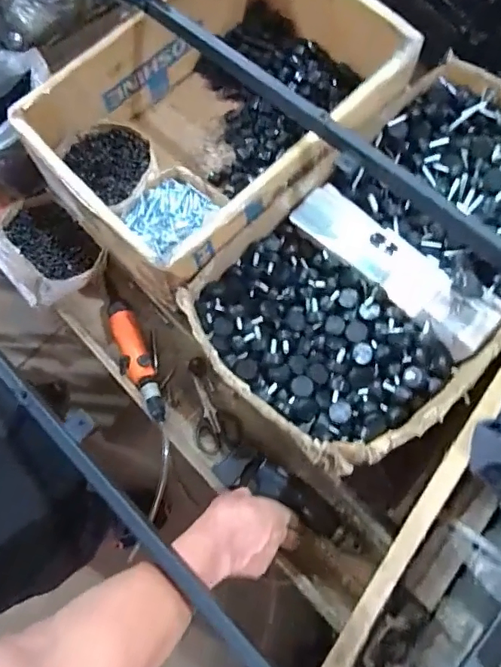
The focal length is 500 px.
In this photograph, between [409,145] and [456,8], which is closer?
[409,145]

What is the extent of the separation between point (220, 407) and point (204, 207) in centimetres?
31.0

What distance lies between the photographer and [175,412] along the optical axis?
769mm

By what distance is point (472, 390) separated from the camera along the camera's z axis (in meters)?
0.611

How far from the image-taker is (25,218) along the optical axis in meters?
0.771

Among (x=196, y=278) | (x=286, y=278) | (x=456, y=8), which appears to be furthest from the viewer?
(x=456, y=8)

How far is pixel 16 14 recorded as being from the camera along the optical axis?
0.714 metres

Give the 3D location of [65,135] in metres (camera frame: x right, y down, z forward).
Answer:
(-0.302, -0.323, 0.764)

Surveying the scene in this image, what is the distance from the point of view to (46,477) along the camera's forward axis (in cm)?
76.3

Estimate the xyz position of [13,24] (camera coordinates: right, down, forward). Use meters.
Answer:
(-0.376, -0.490, 0.719)

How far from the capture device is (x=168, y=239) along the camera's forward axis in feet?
2.361

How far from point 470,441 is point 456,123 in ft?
1.662

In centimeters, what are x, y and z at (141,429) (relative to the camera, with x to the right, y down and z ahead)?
(-30.4, 25.8, 137.2)

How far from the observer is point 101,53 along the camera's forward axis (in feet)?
2.382

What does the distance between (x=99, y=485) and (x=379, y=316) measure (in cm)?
42.4

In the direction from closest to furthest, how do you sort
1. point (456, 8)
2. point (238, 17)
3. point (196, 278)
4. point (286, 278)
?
point (196, 278)
point (286, 278)
point (238, 17)
point (456, 8)

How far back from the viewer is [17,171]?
2.682ft

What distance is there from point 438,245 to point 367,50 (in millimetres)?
334

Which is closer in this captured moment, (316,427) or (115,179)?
(316,427)

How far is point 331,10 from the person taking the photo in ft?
2.477

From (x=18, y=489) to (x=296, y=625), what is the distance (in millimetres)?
824

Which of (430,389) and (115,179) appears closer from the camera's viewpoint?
(430,389)

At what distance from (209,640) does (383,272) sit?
1056 mm
